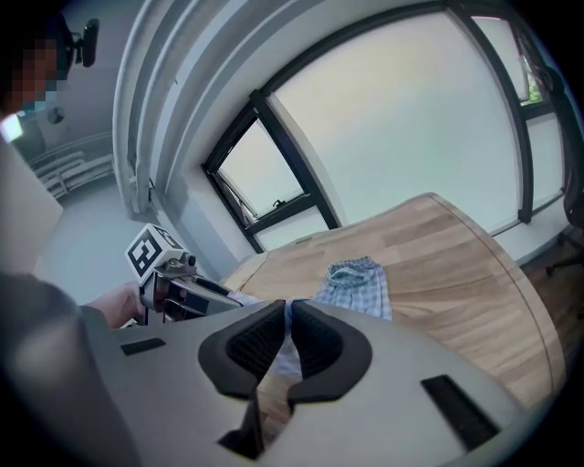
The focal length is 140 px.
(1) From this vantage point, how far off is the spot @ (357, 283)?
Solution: 30.0cm
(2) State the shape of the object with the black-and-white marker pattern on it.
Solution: Roughly a cube
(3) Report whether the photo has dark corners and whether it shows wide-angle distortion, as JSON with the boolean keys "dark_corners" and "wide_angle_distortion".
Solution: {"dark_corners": true, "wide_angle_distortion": true}
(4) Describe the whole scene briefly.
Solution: A gripper with black fingers points toward a wood-patterned table with a blue-and-white checked cloth item on it. On the left, a hand is near another device carrying a black-and-white marker. Large dark-framed windows with pale panes fill the wall behind the table.
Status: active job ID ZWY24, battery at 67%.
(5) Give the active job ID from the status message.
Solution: The active job ID is ZWY24.
